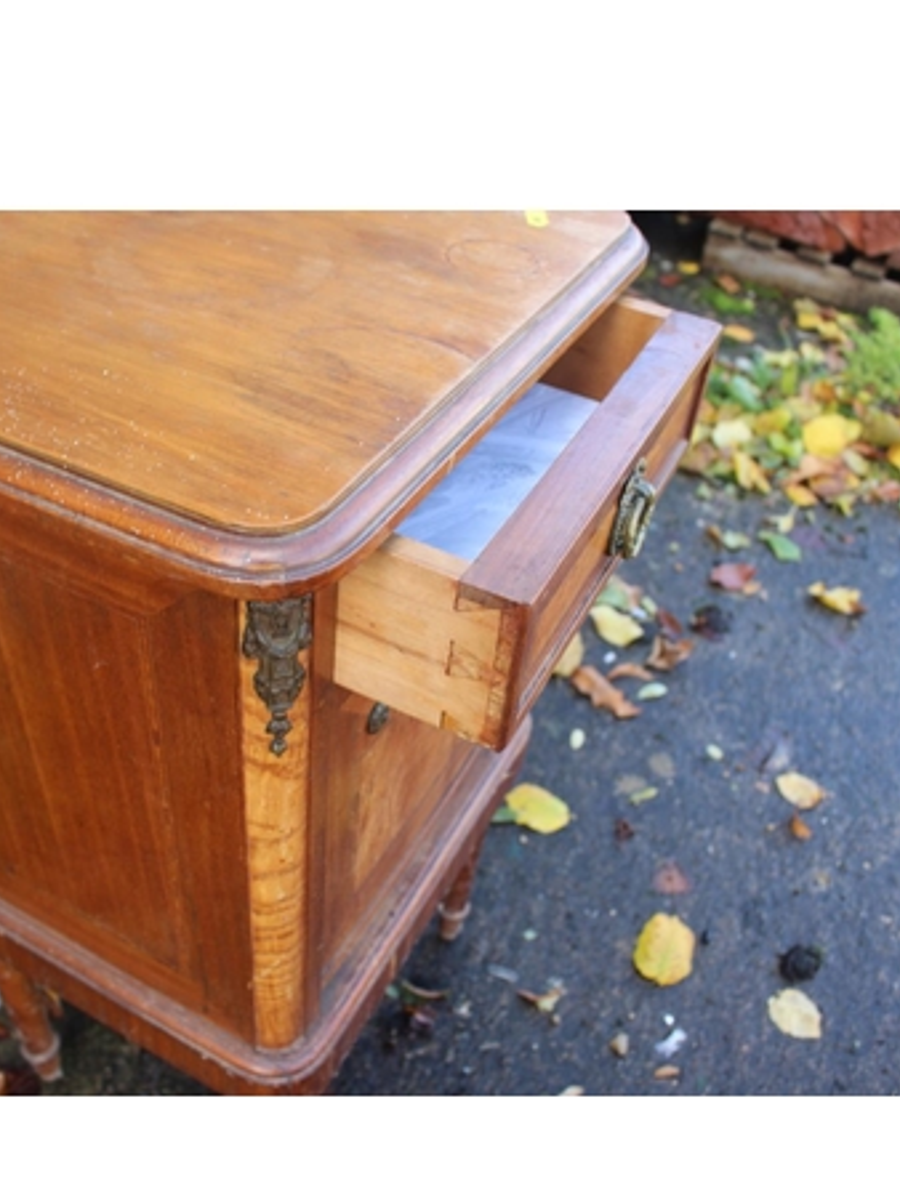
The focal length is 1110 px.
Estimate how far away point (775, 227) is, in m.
3.01
